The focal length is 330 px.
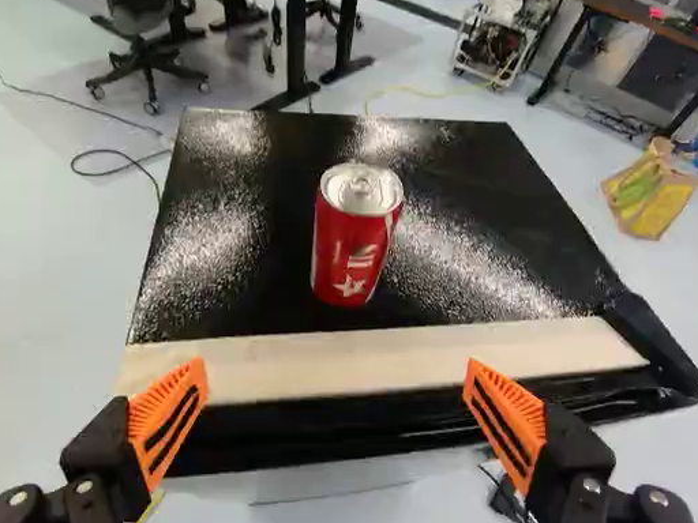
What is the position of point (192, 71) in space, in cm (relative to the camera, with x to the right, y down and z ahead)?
(-92.9, -112.0, 201.8)

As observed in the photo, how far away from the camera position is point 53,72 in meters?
1.97

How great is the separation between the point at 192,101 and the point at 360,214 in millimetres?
2186

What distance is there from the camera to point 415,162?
1.437 ft

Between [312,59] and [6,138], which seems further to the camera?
[312,59]

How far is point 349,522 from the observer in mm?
791

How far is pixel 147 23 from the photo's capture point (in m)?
1.72

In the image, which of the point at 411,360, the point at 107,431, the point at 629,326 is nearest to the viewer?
the point at 107,431

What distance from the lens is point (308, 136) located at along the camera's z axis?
0.45 meters

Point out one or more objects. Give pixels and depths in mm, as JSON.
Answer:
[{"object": "pale strip", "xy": [404, 360], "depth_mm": 254}]

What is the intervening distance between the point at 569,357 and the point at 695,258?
7.245 feet

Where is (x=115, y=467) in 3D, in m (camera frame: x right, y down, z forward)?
(-0.079, 0.070, 0.099)

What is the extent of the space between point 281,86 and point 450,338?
2377mm

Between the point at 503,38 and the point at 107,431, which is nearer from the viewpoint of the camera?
the point at 107,431

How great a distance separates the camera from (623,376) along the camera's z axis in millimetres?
279

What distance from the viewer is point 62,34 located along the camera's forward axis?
7.584ft

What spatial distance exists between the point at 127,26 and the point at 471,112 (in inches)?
82.94

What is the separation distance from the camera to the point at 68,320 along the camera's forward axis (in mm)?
1006
